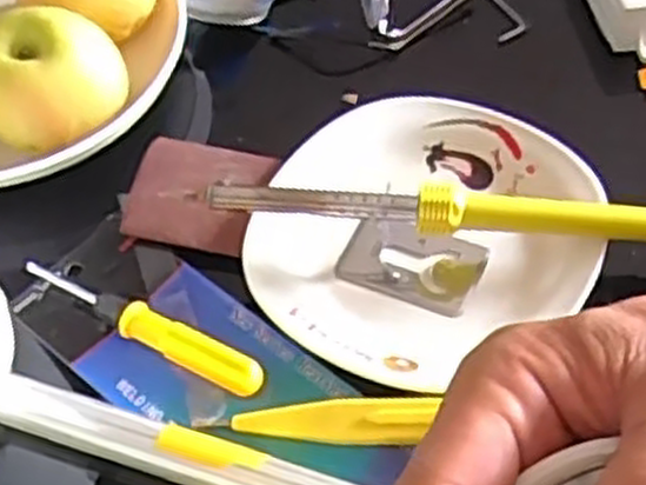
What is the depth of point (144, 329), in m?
0.446
